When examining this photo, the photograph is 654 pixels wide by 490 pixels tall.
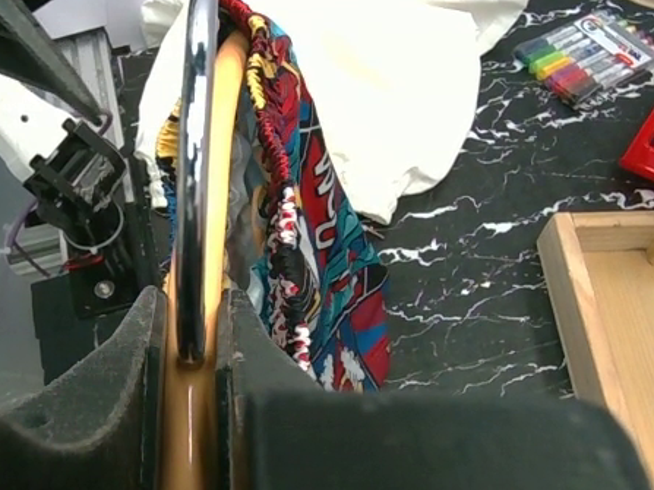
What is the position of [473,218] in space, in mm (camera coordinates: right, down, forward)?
(146, -27, 678)

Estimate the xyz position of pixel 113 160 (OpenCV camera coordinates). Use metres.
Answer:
(-0.197, -0.078, 0.562)

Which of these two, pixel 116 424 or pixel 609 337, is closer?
pixel 116 424

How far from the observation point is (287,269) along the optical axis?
0.205m

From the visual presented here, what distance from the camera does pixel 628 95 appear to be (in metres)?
0.764

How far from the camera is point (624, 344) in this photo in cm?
60.8

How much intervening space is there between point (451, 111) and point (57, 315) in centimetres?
47.1

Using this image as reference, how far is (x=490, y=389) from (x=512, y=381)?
0.021 meters

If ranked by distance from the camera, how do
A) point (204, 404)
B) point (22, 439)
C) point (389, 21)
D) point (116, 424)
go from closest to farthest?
point (22, 439), point (116, 424), point (204, 404), point (389, 21)

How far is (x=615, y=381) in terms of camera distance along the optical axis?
0.544m

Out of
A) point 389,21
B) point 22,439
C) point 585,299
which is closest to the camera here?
point 22,439

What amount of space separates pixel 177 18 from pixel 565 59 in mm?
464

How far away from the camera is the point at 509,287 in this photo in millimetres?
641

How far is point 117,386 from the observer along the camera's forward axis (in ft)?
0.271

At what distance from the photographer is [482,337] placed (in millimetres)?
614

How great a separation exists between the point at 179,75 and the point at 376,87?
0.761 ft

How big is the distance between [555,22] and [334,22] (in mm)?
299

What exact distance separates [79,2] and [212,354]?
78.8 centimetres

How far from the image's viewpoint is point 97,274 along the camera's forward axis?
63.0cm

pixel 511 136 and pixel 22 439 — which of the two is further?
pixel 511 136

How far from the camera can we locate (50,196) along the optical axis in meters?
0.540

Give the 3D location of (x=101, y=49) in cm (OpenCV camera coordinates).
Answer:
(-29.8, -26.0, 79.8)

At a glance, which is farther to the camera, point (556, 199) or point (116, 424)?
point (556, 199)
